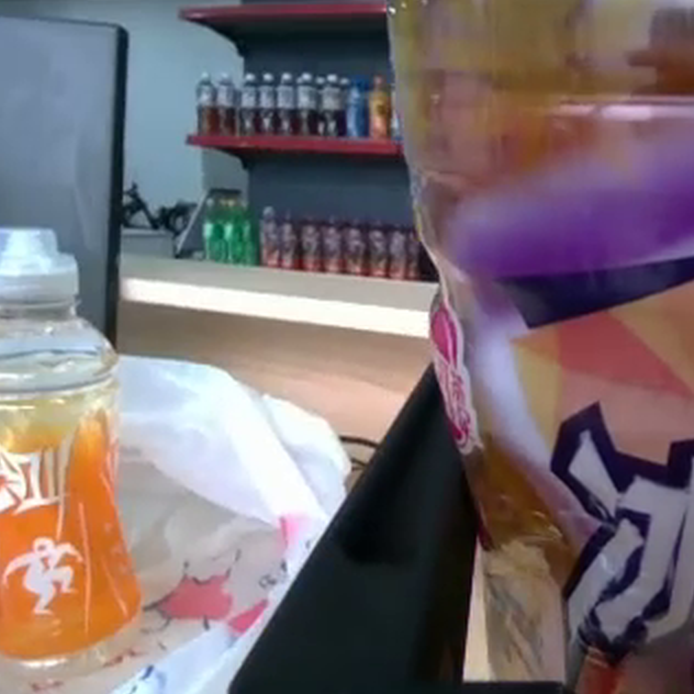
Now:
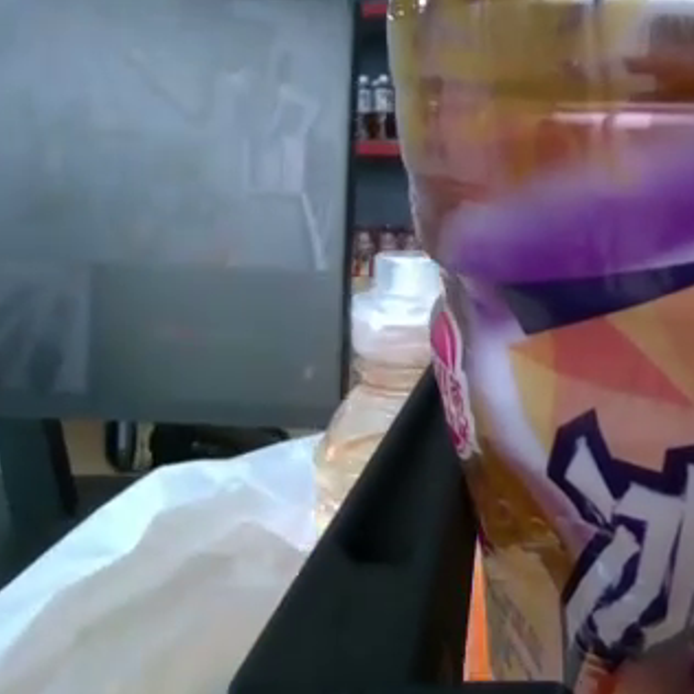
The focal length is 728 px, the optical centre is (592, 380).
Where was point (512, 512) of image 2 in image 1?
on the gripper
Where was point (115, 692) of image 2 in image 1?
out of view
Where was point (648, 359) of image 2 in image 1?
moved
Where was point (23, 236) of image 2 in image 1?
out of view
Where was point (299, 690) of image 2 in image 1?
on the gripper
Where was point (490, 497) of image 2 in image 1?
on the gripper
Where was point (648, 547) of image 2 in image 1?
moved
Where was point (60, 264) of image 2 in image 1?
out of view
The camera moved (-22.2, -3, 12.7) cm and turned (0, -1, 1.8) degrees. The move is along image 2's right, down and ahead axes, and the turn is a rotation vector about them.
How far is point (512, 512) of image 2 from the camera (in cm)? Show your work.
Same point in image 1: it moves with the camera, so can't triangulate
Depth by eye ≈ 8.4 cm
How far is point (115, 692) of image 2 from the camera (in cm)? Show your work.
Same point in image 1: out of view, so can't triangulate
Depth by eye ≈ 25.9 cm
